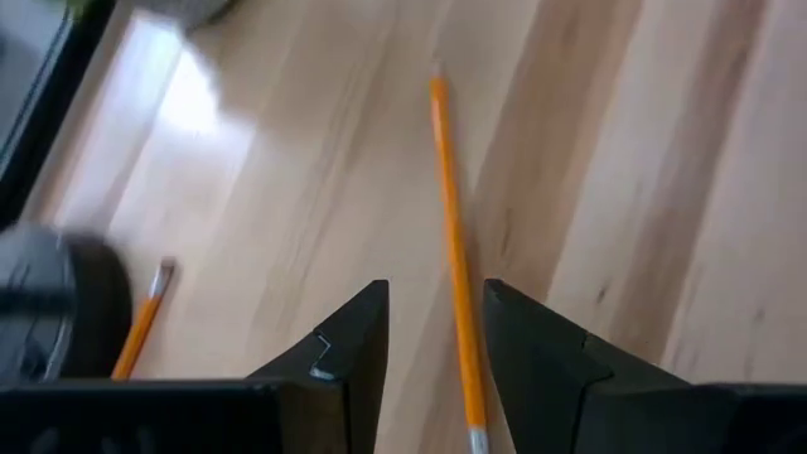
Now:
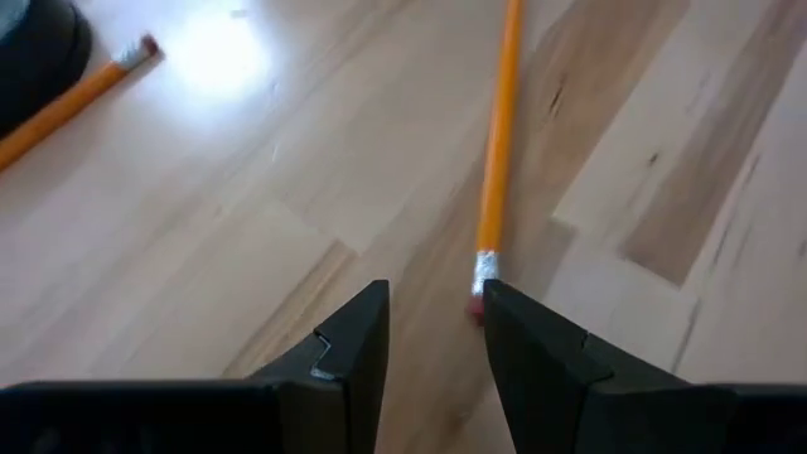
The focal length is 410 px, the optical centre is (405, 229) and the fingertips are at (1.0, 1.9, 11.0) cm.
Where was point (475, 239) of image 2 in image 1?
[465, 417]
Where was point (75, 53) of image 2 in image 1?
[120, 298]
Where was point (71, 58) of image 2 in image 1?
[119, 305]
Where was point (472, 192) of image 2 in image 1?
[453, 357]
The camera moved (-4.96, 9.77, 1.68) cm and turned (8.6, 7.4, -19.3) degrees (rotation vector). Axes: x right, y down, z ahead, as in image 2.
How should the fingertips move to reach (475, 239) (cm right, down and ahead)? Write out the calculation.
Same point in image 1: (465, 417)
Lens distortion: small
Corrected for the turn = (465, 417) rotated by (-8.6, -7.4, 19.3) degrees = (334, 498)
Shift in y = 498 - 239 = 259 px
Pixels from centre = 498 - 229 = 269 px
Depth = (focal length * move down - pixels from centre * move ahead) / shift = (410 * 9.77 - 269 * 1.68) / 259 = (4005.7 - 451.92) / 259 = 3553.78 / 259 = 13.7 cm
Right of the camera = (x - centre x) * depth / focal length = (475 - 405) * 13.7 / 410 = 2.3 cm
Down from the camera = (y - centre y) * depth / focal length = (239 - 229) * 13.7 / 410 = 0.3 cm
From the fingertips = (right, down, depth) - fingertips = (2.3, 0.3, 13.7) - (1.0, 1.9, 11.0) = (1.3, -1.6, 2.7) cm
Between the fingers? no
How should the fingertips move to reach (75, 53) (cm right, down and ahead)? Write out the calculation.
Same point in image 1: (120, 298)
Lens distortion: small
Corrected for the turn = (120, 298) rotated by (-8.6, -7.4, 19.3) degrees = (8, 251)
Shift in y = 251 - 53 = 198 px
Pixels from centre = 251 - 229 = 22 px
Depth = (focal length * move down - pixels from centre * move ahead) / shift = (410 * 9.77 - 22 * 1.68) / 198 = (4005.7 - 36.96) / 198 = 3968.74 / 198 = 20.0 cm
Right of the camera ~ -16.4 cm
Down from the camera ~ -8.8 cm
From the fingertips = (right, down, depth) - fingertips = (-16.4, -8.8, 20.0) - (1.0, 1.9, 11.0) = (-17.4, -10.7, 9.0) cm
Between the fingers? no
